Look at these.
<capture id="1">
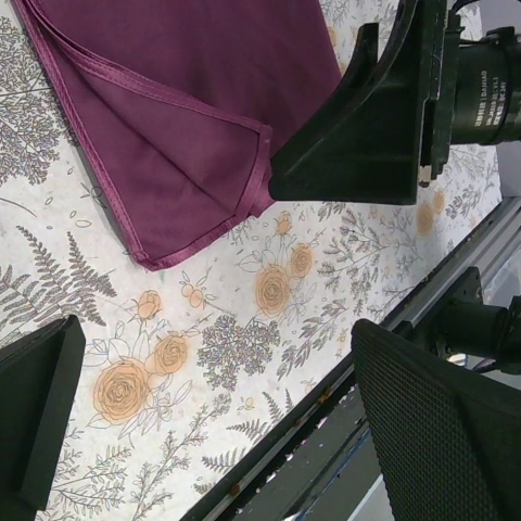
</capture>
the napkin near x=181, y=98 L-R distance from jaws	left 2.4 cm
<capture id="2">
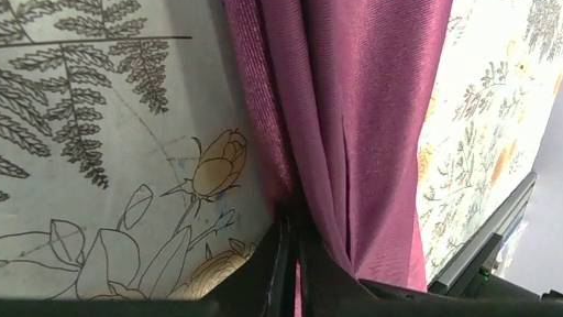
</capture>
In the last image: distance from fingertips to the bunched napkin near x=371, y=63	5.6 cm
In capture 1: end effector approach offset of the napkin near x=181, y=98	20.4 cm
